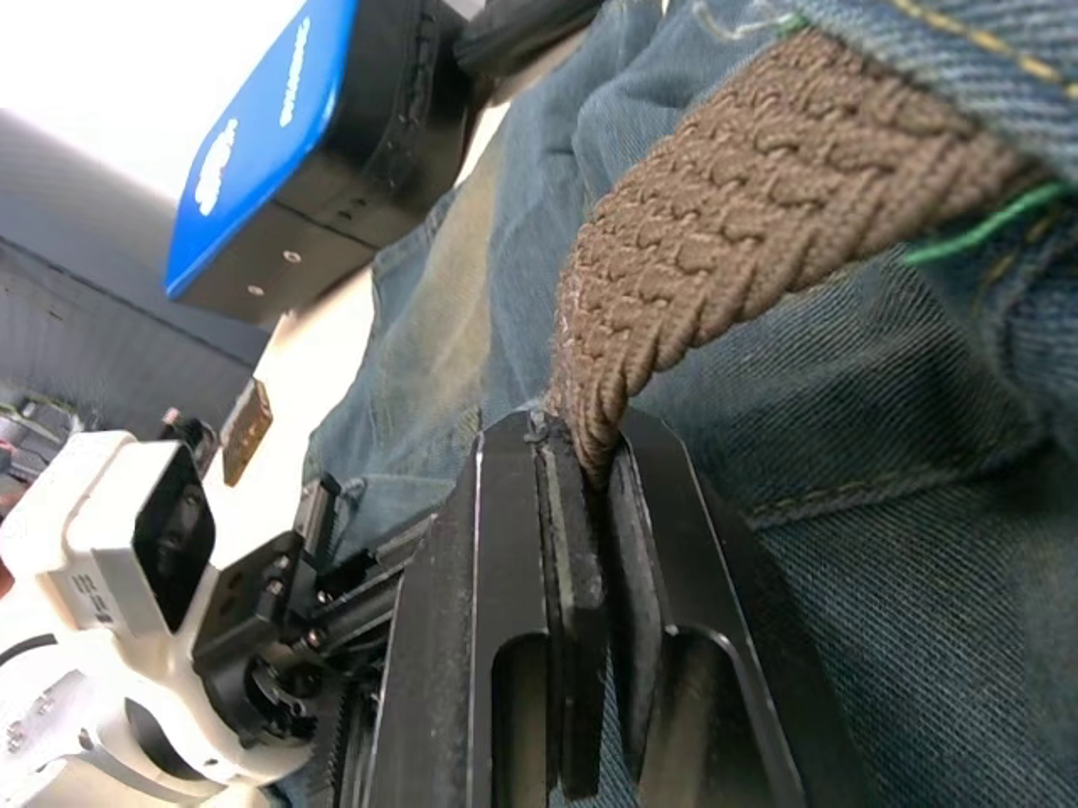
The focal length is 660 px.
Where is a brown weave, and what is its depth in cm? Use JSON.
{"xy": [817, 160], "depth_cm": 5.8}
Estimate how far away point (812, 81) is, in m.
0.06
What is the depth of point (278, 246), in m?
0.48
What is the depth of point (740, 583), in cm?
6.2
